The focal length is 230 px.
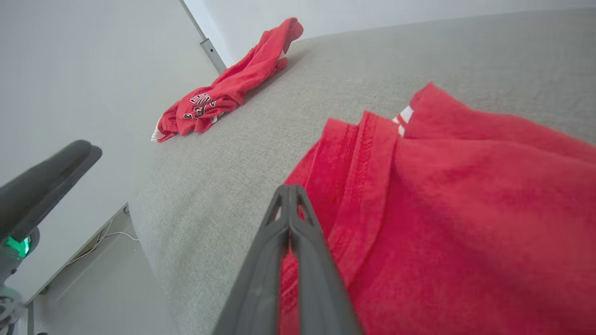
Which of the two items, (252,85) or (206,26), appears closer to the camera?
(252,85)

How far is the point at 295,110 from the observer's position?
241 millimetres

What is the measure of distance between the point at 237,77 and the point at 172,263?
255mm

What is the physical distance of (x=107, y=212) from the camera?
81.3 centimetres

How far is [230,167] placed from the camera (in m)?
0.24

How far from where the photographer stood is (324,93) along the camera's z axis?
0.23 meters

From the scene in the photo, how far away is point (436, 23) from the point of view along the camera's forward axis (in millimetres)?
233

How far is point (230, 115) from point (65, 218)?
0.83m

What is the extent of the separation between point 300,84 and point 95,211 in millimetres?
915

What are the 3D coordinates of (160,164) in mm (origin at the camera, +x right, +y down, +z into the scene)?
(-221, -34, 362)

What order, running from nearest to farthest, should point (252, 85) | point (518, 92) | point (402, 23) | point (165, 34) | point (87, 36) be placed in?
point (518, 92), point (252, 85), point (402, 23), point (87, 36), point (165, 34)

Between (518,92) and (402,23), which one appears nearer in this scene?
(518,92)

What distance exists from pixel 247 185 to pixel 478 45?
8.84 inches

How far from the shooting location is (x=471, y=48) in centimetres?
17.9

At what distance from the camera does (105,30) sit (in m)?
0.70

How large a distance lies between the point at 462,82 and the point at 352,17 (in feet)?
1.58

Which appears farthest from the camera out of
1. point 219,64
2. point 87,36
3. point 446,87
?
point 219,64

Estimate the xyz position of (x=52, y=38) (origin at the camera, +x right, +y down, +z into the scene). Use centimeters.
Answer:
(-72.0, -42.9, 61.8)

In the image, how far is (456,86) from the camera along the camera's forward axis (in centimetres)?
15.9

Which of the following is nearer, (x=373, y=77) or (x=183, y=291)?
(x=183, y=291)

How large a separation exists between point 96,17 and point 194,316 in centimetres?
98.1

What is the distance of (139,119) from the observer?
2.684ft

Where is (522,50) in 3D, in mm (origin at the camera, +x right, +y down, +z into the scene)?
(162, -98, 156)
